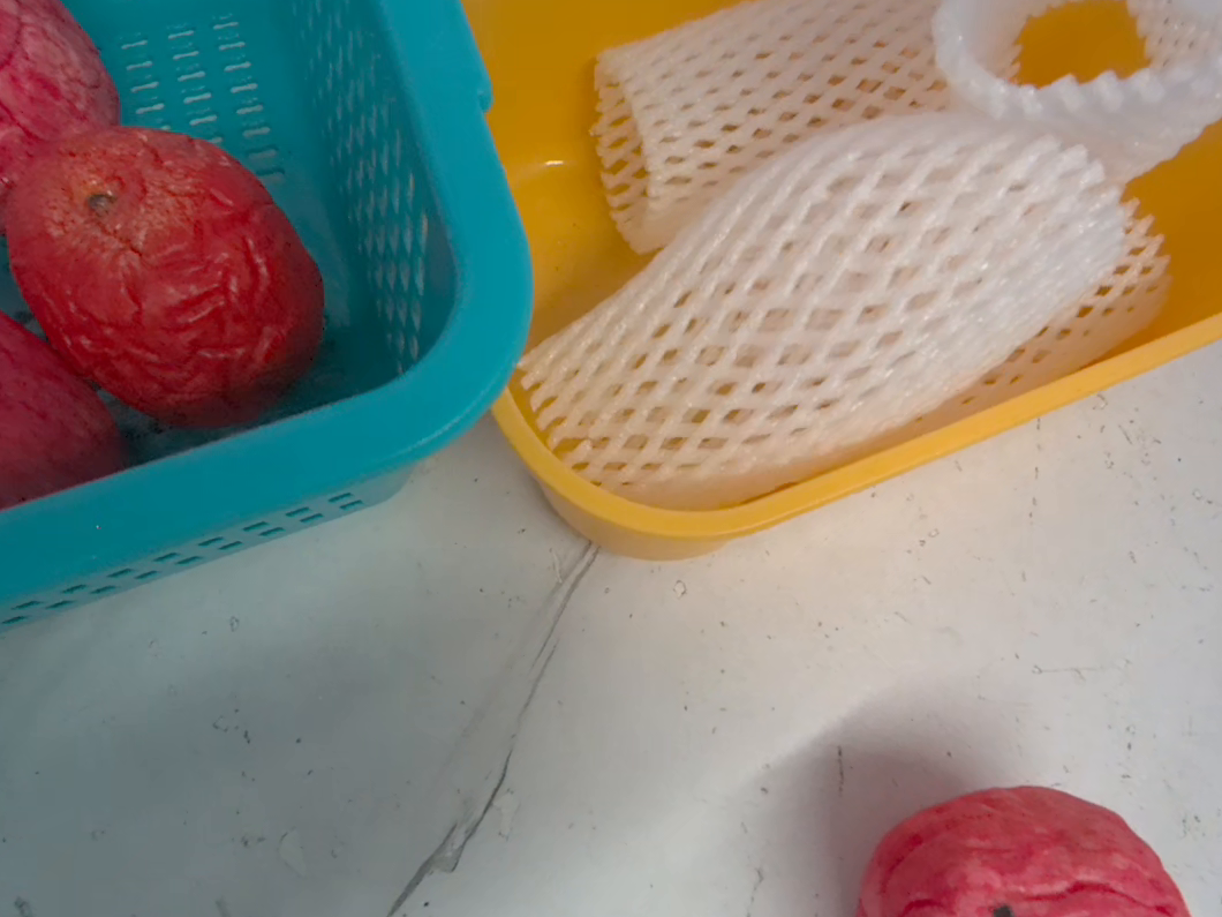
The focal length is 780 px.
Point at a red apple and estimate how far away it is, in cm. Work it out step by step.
Position in the image: (160, 262)
Opposite edges: (70, 361), (261, 183)
Apparent size = sqrt((261 - 70)^2 + (361 - 183)^2) = 261 px
Real size ≈ 6.0 cm
Depth = focal length * real size / apparent size = 780 * 6.0 / 261 = 17.9 cm
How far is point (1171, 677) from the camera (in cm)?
24.0
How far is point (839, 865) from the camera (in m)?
0.22
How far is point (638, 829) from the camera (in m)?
0.21
